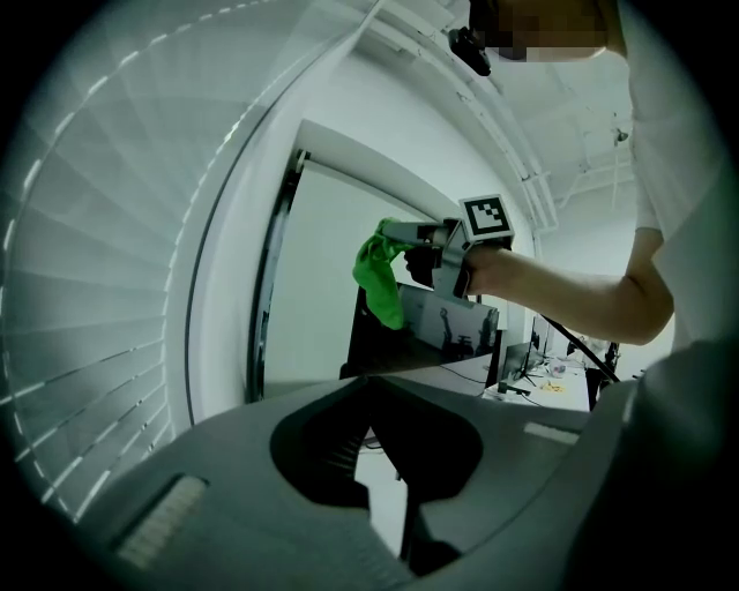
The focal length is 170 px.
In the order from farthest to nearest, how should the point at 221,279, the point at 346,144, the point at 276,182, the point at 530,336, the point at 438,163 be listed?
1. the point at 530,336
2. the point at 438,163
3. the point at 346,144
4. the point at 276,182
5. the point at 221,279

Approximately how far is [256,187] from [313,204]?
1.215 feet

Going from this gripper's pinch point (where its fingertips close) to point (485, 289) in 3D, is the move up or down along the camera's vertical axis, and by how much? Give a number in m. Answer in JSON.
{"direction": "up", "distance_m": 0.058}

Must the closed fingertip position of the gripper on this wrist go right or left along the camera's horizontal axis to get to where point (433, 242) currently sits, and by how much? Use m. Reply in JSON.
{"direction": "right", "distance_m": 0.086}

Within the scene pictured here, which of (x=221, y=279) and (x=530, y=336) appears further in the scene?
(x=530, y=336)

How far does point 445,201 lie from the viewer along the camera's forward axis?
84.0 cm

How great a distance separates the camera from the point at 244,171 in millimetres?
178

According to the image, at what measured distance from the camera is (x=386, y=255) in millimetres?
286

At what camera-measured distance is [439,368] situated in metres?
0.419

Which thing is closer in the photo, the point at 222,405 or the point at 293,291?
the point at 222,405

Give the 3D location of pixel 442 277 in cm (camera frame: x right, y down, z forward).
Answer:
(10.6, -2.1, 24.2)

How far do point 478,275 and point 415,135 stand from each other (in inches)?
39.30

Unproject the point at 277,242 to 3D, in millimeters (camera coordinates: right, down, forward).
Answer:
(-442, -237, 768)

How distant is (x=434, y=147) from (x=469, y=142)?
86.9cm

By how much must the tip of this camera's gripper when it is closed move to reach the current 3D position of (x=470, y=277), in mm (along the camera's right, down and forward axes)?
(141, -75, 126)

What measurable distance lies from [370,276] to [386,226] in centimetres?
8.6

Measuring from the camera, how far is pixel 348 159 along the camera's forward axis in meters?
0.636

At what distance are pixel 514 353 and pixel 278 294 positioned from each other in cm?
152.5

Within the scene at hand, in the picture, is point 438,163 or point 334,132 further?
point 438,163

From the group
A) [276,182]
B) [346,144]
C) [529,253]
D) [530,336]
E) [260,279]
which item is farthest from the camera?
[529,253]

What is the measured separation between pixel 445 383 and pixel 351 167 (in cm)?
89.9

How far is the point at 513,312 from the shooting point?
1.552 meters

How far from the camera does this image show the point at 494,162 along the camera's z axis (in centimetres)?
142.9

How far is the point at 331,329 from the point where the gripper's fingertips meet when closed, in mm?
543

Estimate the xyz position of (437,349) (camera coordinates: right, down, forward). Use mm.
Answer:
(169, 144, 410)

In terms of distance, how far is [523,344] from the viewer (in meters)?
1.123

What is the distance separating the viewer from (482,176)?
1.193 m
